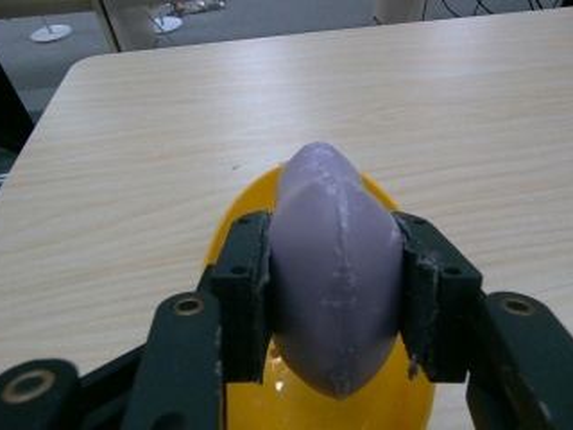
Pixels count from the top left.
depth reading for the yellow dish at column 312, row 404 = 149mm
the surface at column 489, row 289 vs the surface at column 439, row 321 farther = The surface at column 489, row 289
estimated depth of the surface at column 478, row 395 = 67mm
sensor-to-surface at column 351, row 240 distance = 76mm
